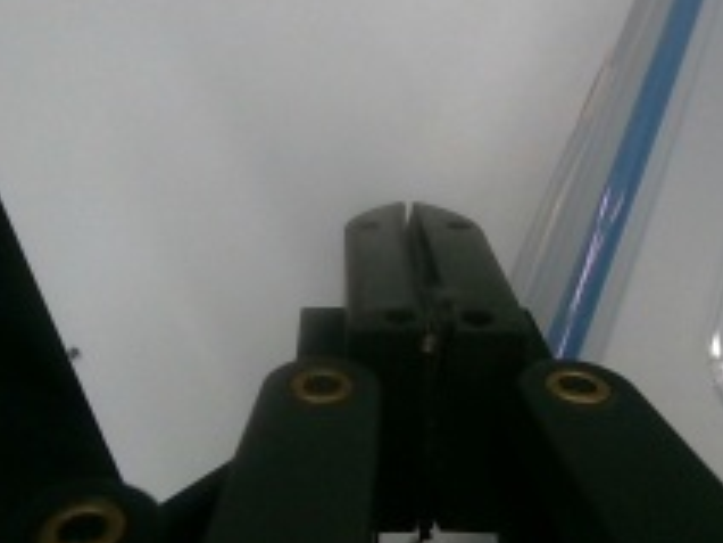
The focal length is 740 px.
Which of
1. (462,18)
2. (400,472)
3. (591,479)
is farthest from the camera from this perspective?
(462,18)

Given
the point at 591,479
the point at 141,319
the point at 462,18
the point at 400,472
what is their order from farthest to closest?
the point at 462,18 > the point at 141,319 > the point at 400,472 > the point at 591,479

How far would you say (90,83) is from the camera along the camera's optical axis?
186 millimetres

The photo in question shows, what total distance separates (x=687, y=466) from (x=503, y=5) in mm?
179

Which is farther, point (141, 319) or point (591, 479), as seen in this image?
point (141, 319)

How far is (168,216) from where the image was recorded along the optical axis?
0.173 metres

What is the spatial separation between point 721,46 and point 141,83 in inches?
6.14

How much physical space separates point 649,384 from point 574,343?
18 millimetres

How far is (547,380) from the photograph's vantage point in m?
0.076

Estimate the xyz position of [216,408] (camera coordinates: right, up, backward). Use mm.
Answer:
(-30, -28, -156)

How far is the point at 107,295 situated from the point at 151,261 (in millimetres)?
12

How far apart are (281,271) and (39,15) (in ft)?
0.330

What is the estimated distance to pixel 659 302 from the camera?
0.177 m

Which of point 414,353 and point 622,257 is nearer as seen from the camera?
point 414,353

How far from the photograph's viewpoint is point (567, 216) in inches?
7.27

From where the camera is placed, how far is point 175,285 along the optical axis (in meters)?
0.166

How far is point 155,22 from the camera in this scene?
19.7 cm

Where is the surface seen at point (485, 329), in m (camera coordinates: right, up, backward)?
(0.013, -0.006, -0.081)

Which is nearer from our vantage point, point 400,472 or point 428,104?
point 400,472

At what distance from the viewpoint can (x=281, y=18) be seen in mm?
204

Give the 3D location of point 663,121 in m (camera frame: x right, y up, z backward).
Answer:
(0.077, 0.039, -0.191)

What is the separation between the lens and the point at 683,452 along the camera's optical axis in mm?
66

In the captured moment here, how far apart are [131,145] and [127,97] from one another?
15 mm
